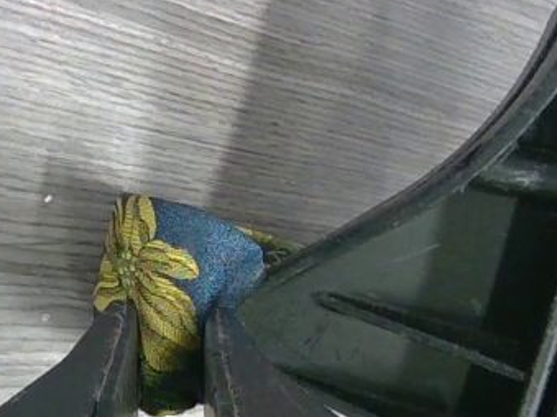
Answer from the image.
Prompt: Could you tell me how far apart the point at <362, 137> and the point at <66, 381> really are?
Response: 15 cm or so.

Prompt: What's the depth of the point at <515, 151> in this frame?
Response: Around 15 cm.

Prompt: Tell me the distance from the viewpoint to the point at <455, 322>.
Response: Its depth is about 16 cm.

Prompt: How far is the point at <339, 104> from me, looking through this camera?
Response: About 22 cm.

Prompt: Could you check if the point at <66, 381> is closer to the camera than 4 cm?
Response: no

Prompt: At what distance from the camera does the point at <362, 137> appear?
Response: The depth is 22 cm.

